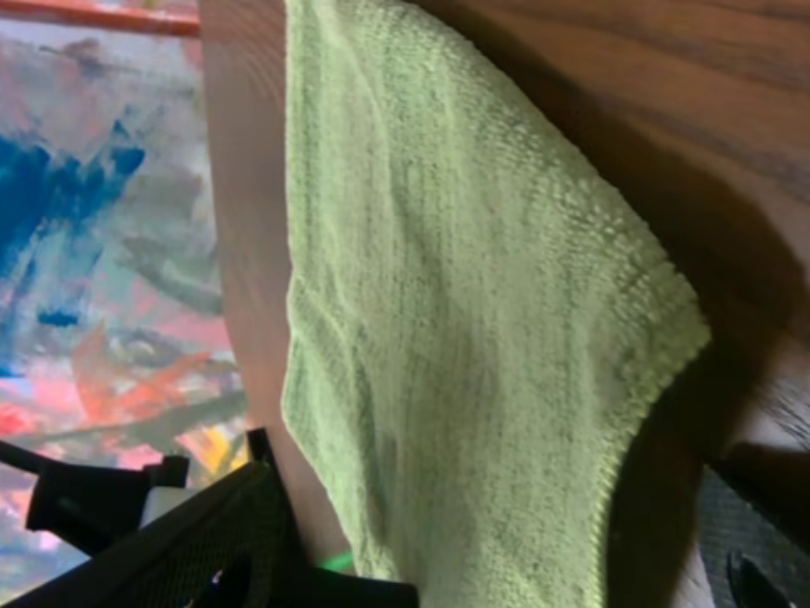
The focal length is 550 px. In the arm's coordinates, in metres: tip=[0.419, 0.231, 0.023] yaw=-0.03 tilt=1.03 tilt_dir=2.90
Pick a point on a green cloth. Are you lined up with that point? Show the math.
Green cloth: at (496, 326)
Going straight down, the gripper lands at: (627, 449)
Offset right in the image ≈ -0.041 m
Offset up in the image ≈ 0.017 m
Image right, in the arm's axes = (cos(yaw), sin(yaw)) = (cos(-0.03), sin(-0.03)) = (1.000, -0.030)
Image up, in the arm's axes = (-sin(yaw), cos(yaw)) = (0.030, 1.000)
Move = offset right × image right + offset up × image up = -0.041 × (1.000, -0.030) + 0.017 × (0.030, 1.000) = (-0.040, 0.018) m
Target = tip + move = (0.419, 0.231) + (-0.040, 0.018) = (0.379, 0.249) m
Distance to move = √((-0.040)² + 0.018²) = 0.044 m
Lined up (within 0.02 m)? 0.044 ≥ 0.02, so no
